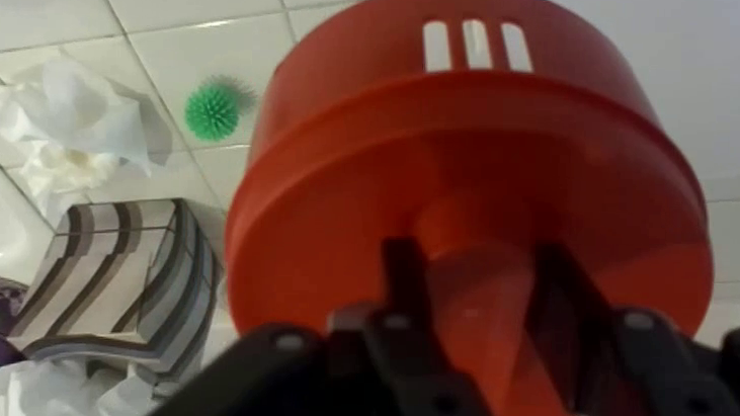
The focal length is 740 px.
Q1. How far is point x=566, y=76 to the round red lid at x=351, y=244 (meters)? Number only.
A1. 0.059

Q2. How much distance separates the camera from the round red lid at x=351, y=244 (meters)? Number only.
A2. 0.164

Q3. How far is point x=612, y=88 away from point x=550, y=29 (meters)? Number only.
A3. 0.021

